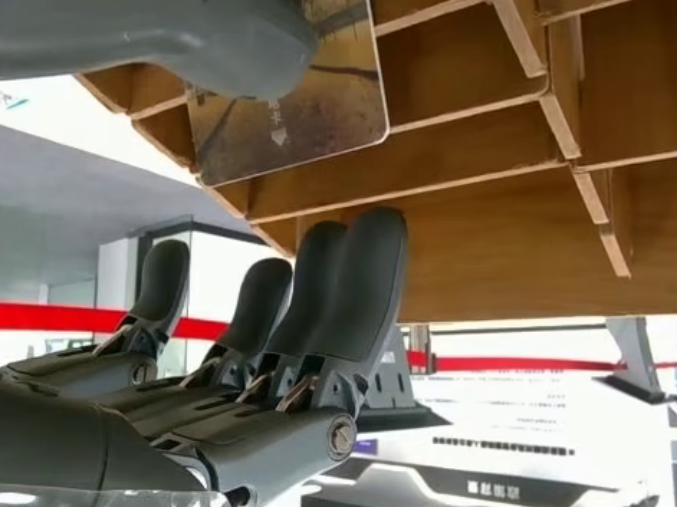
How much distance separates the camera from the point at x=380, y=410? ~1.42 m
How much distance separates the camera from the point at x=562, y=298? ~0.19 m
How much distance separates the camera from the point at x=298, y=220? ~0.21 m
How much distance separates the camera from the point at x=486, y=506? ~6.02 m
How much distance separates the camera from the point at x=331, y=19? ~0.13 m
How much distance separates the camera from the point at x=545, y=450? ~5.89 m
